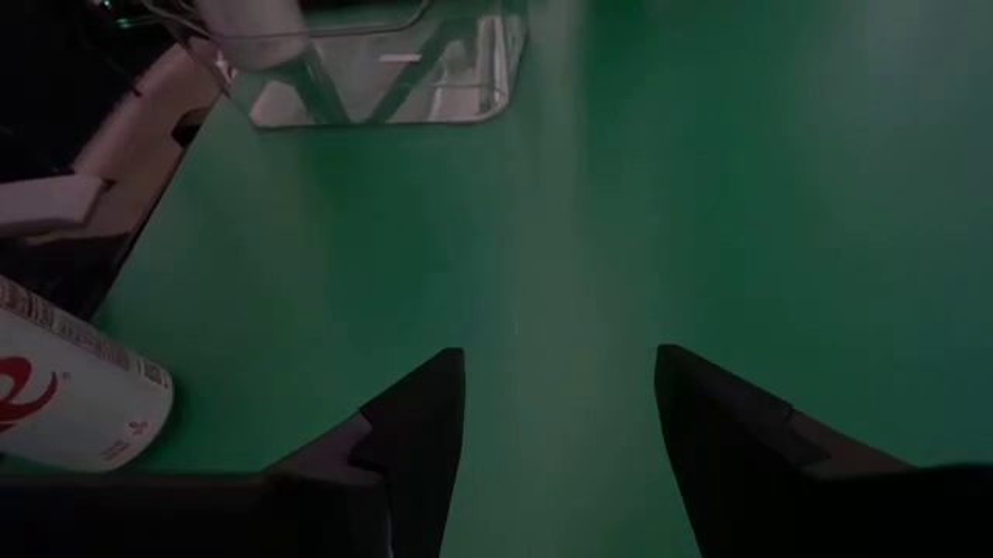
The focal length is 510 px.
teleop check: sideways distance from claw to the can?
Left 0.210 m
Is the can still farther away than 0.2 m along the line the tool tip is pointing? Answer yes or no.
No
